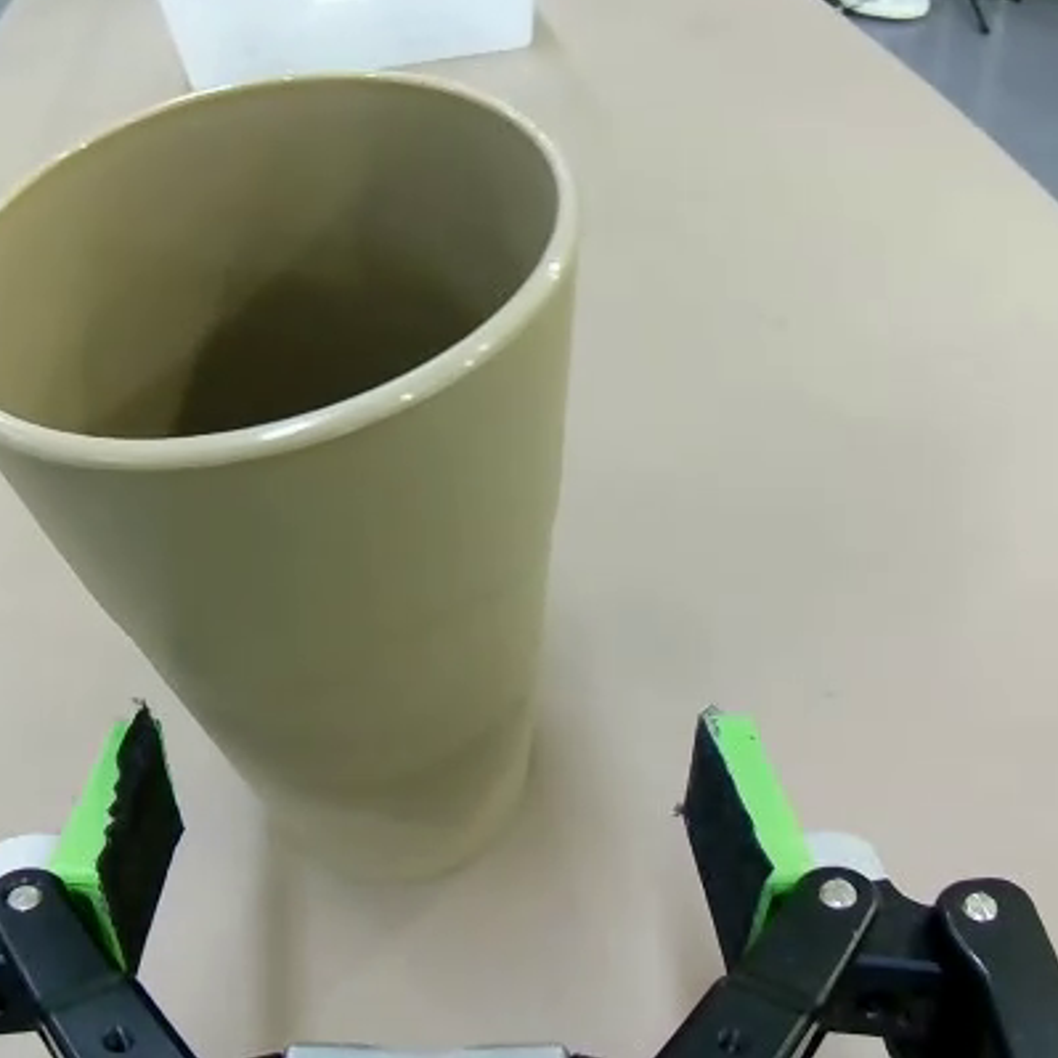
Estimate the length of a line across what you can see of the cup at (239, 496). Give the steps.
Physical size ≈ 10.9 cm
Opposite edges: (220, 746), (271, 82)
Apparent size = √((271 − 220)² + (746 − 82)²) = 666 px
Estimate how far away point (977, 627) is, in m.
0.238
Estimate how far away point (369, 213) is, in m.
0.162
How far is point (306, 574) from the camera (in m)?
0.106
